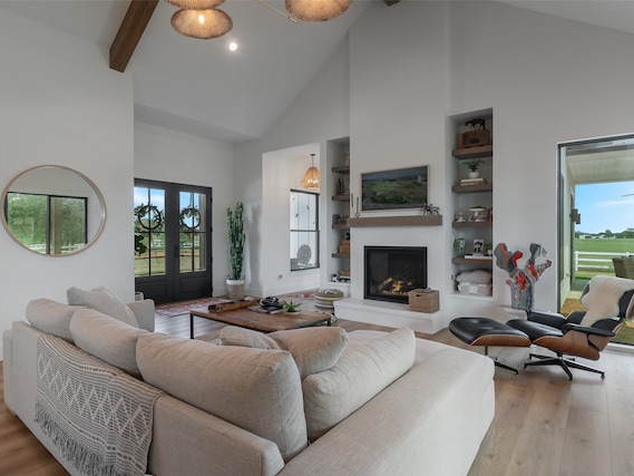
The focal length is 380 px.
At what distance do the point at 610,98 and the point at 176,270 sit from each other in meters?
6.39

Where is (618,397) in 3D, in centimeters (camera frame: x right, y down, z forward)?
(222, 118, 287)

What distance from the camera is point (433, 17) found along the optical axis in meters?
4.99

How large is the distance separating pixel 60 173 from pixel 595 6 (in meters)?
5.67

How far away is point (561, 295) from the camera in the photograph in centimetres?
444

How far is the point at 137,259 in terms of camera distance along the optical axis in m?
6.05

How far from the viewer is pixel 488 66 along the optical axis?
4760 millimetres

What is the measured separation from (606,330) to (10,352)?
4.31 m

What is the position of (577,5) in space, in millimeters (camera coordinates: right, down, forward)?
(2517, -2252, 3746)

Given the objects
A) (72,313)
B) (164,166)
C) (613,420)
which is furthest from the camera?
(164,166)

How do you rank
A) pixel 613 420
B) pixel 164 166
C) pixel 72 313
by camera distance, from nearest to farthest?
pixel 72 313
pixel 613 420
pixel 164 166

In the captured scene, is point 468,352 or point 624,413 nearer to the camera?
point 468,352

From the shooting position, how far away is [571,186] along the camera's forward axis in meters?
4.39

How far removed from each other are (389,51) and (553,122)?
7.59 ft

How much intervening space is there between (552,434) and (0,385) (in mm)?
4109

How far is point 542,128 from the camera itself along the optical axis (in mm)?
4420

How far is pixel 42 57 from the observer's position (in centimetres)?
397

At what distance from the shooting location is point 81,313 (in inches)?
77.1

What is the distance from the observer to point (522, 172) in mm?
4543

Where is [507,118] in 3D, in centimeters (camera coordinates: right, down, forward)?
(229, -144, 464)

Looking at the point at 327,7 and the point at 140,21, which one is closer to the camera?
the point at 327,7

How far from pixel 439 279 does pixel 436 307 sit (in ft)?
1.24

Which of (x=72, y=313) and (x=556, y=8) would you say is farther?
(x=556, y=8)
